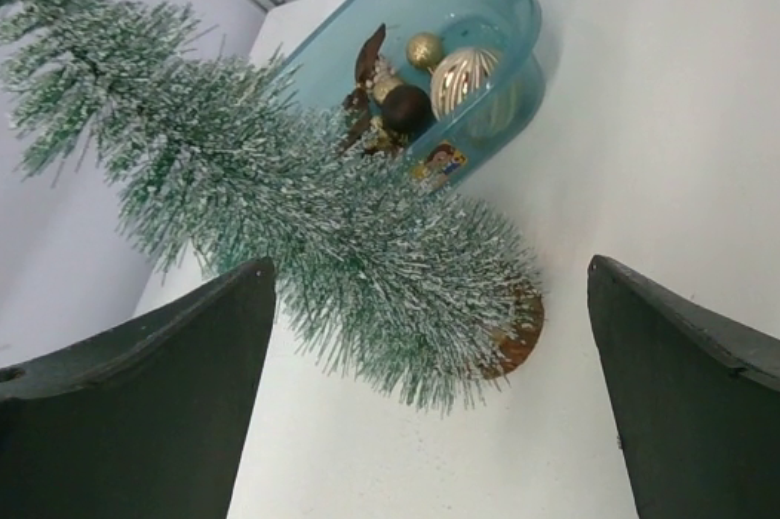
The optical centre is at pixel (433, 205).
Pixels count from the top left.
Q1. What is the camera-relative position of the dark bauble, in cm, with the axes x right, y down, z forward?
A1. (-2.6, -8.6, 53.6)

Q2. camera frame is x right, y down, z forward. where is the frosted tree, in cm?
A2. (-1.7, 3.8, 31.3)

